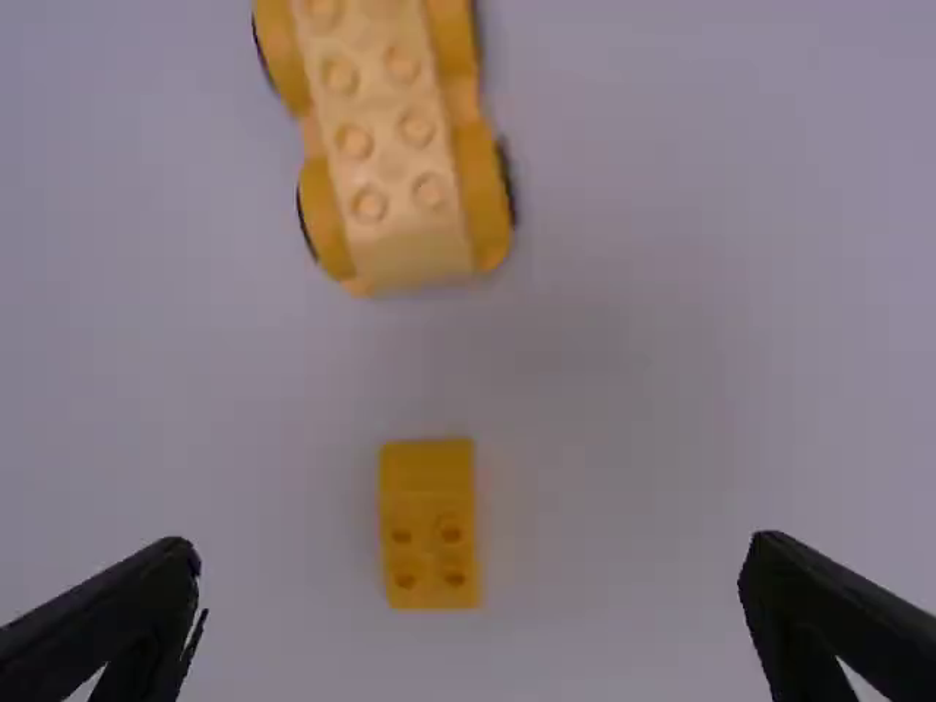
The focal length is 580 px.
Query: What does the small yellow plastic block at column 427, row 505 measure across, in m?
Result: I'd say 0.028 m.
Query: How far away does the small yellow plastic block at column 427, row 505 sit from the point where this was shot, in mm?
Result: It's roughly 169 mm from the lens.
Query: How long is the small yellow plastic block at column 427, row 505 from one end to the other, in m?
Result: Probably 0.051 m.
